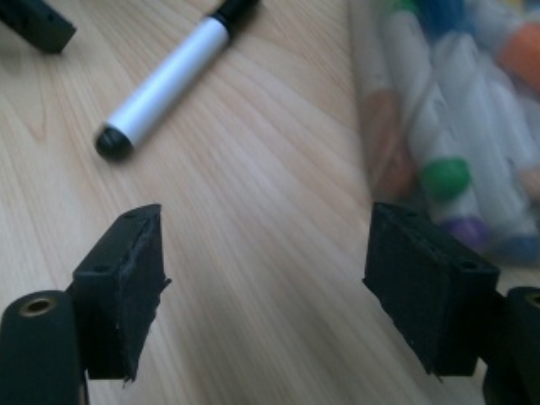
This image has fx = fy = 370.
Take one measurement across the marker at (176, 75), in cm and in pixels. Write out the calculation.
Real size ≈ 1.6 cm
Edges: (163, 63), (189, 87)
Size in pixels = sqrt((189 - 163)^2 + (87 - 63)^2) = 35 px
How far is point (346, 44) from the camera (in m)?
0.20
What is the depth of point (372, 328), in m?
0.12
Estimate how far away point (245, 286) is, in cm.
12.8
